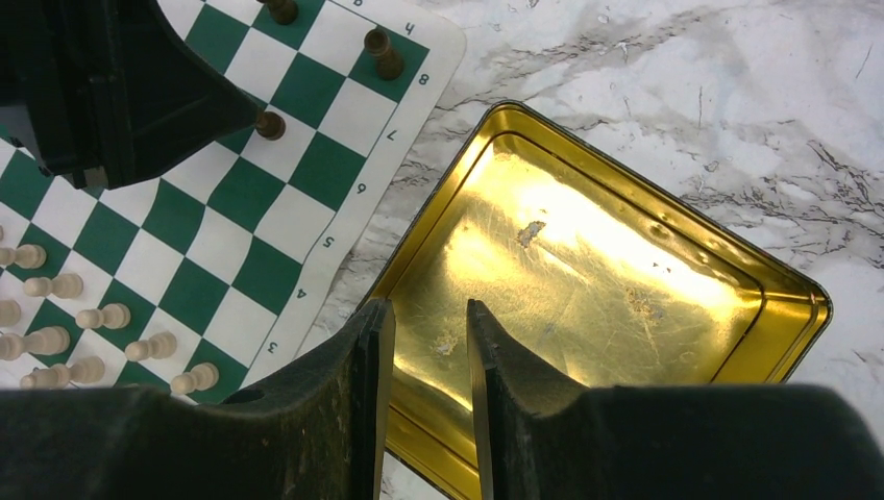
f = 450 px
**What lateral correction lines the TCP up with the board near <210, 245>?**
Left by 140 millimeters

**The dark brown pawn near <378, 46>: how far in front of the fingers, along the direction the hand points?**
157 millimeters

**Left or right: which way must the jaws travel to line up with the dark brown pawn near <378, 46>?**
Left

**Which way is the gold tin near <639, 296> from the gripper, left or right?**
Right

